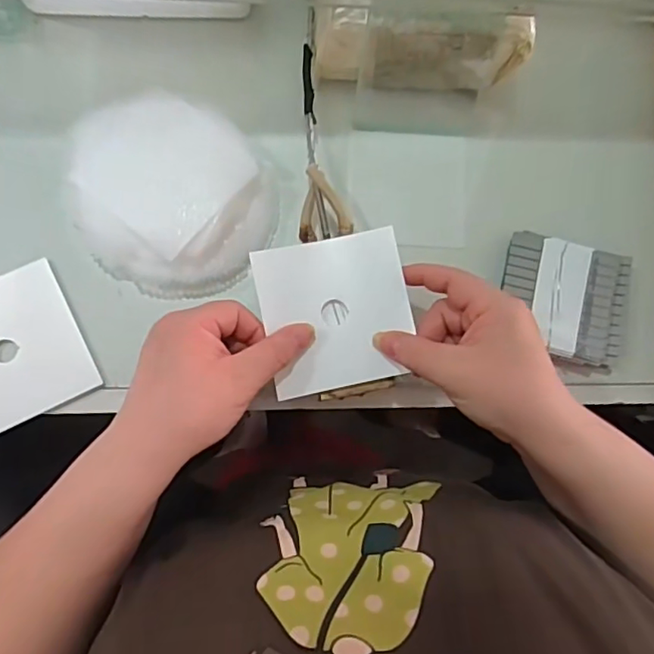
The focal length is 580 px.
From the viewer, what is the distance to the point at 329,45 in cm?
40.2

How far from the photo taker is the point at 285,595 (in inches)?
10.54

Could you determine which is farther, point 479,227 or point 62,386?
point 479,227

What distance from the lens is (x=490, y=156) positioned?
1.470ft

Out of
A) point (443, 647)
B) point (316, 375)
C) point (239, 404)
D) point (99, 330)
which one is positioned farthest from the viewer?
point (99, 330)

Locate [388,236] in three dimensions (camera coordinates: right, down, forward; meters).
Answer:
(0.040, -0.059, 0.373)

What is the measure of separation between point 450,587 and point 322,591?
59mm

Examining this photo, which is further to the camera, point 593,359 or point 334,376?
point 593,359

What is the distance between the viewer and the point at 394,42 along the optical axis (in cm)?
38.7

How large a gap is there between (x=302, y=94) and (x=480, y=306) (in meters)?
0.218

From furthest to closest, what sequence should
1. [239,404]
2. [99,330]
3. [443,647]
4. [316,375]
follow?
[99,330], [316,375], [239,404], [443,647]

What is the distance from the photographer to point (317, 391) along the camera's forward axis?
14.58 inches

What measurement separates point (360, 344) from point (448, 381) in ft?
0.219

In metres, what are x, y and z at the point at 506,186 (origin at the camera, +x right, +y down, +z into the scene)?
(0.140, -0.109, 0.443)

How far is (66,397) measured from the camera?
0.395m

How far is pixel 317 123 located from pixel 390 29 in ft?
0.283

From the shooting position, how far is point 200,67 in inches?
17.24

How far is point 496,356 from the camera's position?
0.320 m

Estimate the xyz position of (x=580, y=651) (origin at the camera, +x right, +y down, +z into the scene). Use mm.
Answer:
(102, 130, 231)

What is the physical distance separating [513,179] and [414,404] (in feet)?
0.627

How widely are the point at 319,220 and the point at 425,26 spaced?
145 millimetres

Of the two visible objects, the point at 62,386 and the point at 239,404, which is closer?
the point at 239,404

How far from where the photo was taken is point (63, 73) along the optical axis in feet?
1.404
